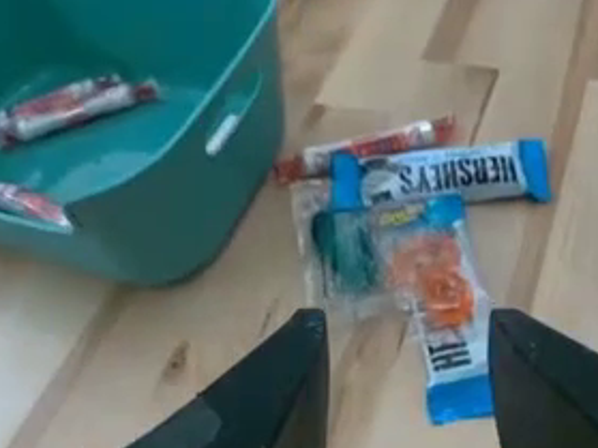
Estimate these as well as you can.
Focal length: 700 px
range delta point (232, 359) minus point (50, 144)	-0.100 m
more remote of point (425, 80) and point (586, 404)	point (425, 80)
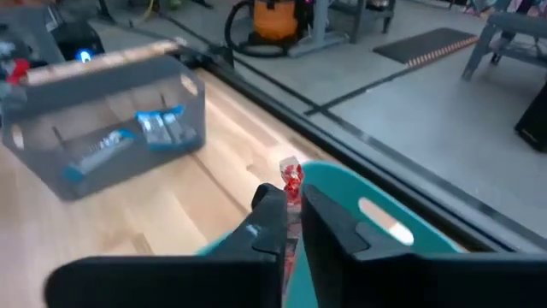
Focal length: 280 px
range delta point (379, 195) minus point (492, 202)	-1.165 m
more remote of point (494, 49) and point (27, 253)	point (494, 49)
